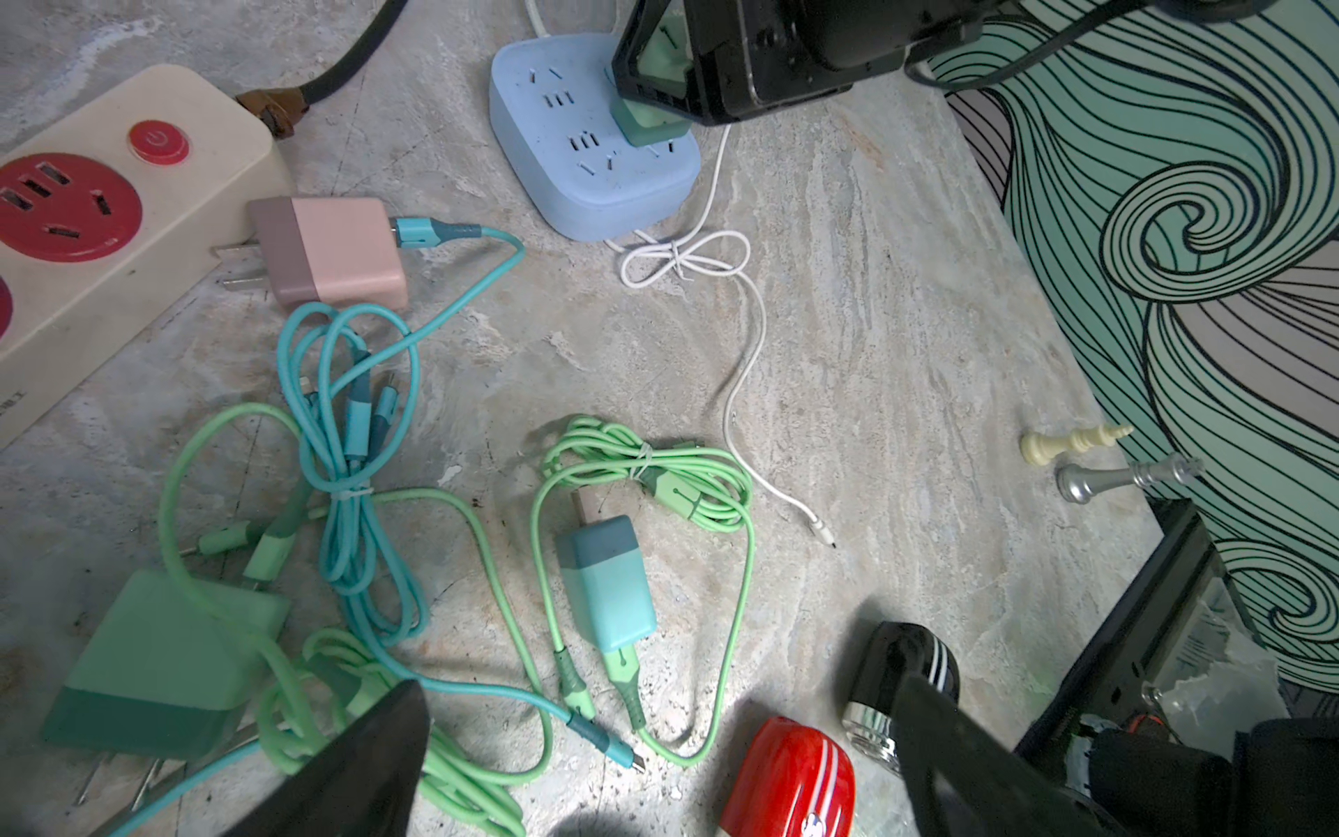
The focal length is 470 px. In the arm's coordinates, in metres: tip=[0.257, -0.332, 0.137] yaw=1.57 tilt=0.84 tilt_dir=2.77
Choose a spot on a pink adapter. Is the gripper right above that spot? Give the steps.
Pink adapter: at (332, 249)
Going straight down, the gripper lands at: (557, 636)
Error right in the picture: about -0.100 m
Error up in the picture: about 0.139 m
Picture right, in the arm's axes = (cos(yaw), sin(yaw)) = (cos(1.57), sin(1.57)) = (0.001, 1.000)
Picture up, in the arm's axes = (-sin(yaw), cos(yaw)) = (-1.000, 0.001)
Move = error right * picture right + error up * picture up = -0.100 * (0.001, 1.000) + 0.139 * (-1.000, 0.001) = (-0.139, -0.100) m
Goal = tip + move = (0.257, -0.332) + (-0.139, -0.100) = (0.118, -0.432) m
Distance to move = sqrt((-0.139)^2 + (-0.100)^2) = 0.171 m
Lined up (within 0.02 m)? 0.171 >= 0.02, so no
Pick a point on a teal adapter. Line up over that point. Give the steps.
Teal adapter: at (608, 587)
Going straight down, the gripper lands at: (557, 636)
Error right in the picture: about 0.014 m
Error up in the picture: about 0.019 m
Picture right, in the arm's axes = (cos(yaw), sin(yaw)) = (cos(1.57), sin(1.57)) = (0.001, 1.000)
Picture up, in the arm's axes = (-sin(yaw), cos(yaw)) = (-1.000, 0.001)
Move = error right * picture right + error up * picture up = 0.014 * (0.001, 1.000) + 0.019 * (-1.000, 0.001) = (-0.019, 0.014) m
Goal = tip + move = (0.257, -0.332) + (-0.019, 0.014) = (0.238, -0.318) m
Distance to move = sqrt((-0.019)^2 + 0.014^2) = 0.024 m
Lined up before moving (within 0.02 m)? 0.024 >= 0.02, so no
